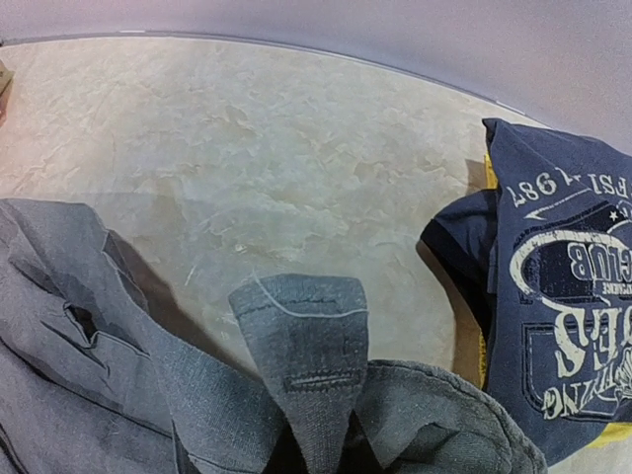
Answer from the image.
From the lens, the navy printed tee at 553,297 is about 158 mm away.
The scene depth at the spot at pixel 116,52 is 337 mm.
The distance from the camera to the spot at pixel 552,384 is 141 mm.
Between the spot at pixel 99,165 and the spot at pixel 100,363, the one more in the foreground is the spot at pixel 100,363.
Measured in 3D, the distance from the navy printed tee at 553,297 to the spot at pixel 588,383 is 60 mm.
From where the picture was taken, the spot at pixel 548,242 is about 171 mm away.
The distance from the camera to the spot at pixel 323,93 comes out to 321 mm.
